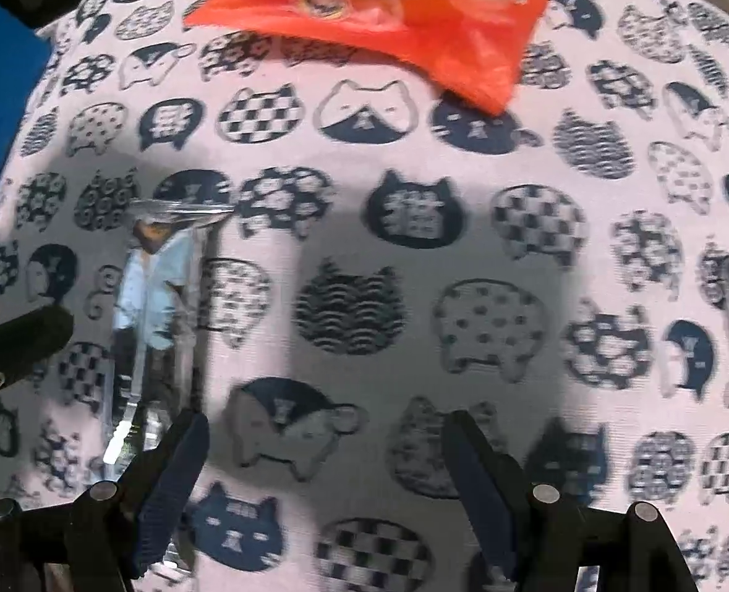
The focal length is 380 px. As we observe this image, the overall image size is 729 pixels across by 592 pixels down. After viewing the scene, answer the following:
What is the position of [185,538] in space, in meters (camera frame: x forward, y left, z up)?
(0.112, 0.066, -0.092)

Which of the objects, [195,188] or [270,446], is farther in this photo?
[195,188]

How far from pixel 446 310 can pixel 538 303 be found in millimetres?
35

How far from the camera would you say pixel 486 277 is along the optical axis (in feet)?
0.45

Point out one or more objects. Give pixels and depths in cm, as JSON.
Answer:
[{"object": "orange bag", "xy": [378, 13], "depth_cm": 12.8}, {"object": "silver packet", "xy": [161, 314], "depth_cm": 12.7}]

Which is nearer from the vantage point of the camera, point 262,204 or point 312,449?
point 312,449

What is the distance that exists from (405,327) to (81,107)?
22.0cm

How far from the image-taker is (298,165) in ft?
0.49

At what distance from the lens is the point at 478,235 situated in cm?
13.9

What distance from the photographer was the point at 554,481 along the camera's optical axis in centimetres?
11.3

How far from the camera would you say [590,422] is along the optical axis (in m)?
0.12

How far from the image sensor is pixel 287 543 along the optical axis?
0.11 meters

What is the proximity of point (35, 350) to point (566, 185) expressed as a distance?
0.20 m

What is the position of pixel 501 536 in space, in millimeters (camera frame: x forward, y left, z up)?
(68, -32, -52)

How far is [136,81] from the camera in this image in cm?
16.3

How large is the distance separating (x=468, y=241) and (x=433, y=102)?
66 mm

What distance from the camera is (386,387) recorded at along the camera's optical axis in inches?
5.13

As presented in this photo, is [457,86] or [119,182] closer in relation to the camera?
[457,86]
